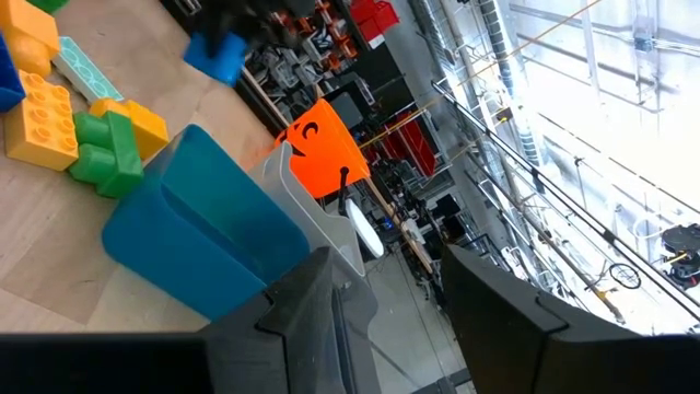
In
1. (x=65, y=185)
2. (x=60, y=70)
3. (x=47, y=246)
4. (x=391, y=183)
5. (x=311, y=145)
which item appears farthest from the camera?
(x=391, y=183)

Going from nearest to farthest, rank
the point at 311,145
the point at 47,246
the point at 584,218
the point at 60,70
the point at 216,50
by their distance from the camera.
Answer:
1. the point at 47,246
2. the point at 60,70
3. the point at 216,50
4. the point at 311,145
5. the point at 584,218

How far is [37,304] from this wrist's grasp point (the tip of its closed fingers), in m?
0.200

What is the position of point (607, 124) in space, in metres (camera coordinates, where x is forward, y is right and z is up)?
(3.309, 2.414, 0.702)

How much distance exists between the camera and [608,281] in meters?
3.643

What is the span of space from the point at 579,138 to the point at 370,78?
226.0 cm

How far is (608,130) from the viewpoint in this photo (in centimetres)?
333.4

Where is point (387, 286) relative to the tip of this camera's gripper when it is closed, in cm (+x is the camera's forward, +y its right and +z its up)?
(377.3, 38.8, -93.9)

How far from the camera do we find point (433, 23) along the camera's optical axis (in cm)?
382.9

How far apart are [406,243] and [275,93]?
4.678 ft

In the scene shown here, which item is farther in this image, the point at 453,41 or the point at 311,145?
the point at 453,41

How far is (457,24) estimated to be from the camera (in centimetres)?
380.4

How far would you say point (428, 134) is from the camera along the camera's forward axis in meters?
4.095

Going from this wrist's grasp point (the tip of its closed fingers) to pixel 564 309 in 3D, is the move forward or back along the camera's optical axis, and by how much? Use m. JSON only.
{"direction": "back", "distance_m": 0.045}

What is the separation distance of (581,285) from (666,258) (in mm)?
982

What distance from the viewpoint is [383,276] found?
3.961m

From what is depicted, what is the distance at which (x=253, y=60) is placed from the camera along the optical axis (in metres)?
2.113

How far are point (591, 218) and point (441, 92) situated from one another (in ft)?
6.664

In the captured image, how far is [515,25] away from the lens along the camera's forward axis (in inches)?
148.16

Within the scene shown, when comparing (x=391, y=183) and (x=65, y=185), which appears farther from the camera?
(x=391, y=183)

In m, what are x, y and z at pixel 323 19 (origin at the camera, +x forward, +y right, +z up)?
(1.948, -0.155, 0.990)

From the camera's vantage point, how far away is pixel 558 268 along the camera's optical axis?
4076 mm

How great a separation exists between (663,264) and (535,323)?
4.115m

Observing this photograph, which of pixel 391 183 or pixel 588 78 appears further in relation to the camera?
pixel 588 78

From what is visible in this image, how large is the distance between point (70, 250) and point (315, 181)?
0.440 m

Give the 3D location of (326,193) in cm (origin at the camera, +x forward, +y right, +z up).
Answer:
(67.6, -4.7, 1.1)

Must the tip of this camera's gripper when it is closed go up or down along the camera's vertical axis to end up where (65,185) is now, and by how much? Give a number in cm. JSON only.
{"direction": "up", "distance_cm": 2.8}
